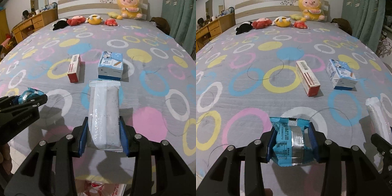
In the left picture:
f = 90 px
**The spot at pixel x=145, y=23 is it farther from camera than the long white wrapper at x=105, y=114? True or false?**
True

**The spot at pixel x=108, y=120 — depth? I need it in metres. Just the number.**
0.103

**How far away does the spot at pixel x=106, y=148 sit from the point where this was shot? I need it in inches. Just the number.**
3.6

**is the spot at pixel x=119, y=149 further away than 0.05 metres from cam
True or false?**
True

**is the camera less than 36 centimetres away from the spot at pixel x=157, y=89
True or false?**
True

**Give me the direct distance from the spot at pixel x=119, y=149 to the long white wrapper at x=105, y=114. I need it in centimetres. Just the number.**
4.5

